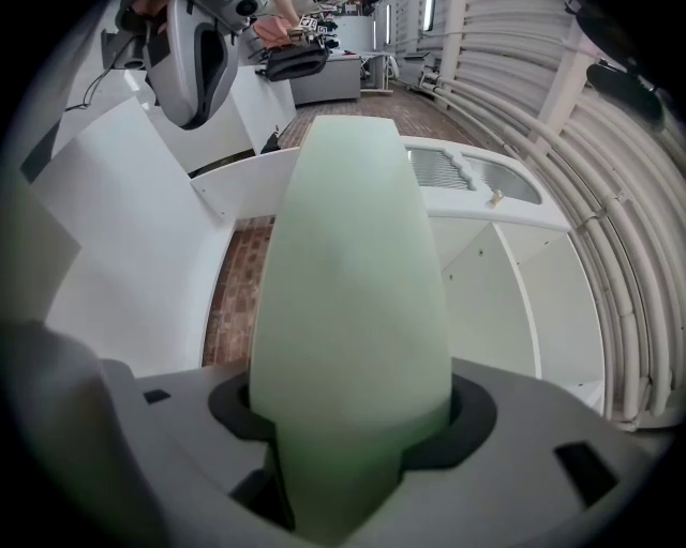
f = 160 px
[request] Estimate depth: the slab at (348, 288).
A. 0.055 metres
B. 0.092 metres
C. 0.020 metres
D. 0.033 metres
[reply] A.
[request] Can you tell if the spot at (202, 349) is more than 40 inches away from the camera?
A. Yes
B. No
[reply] B.
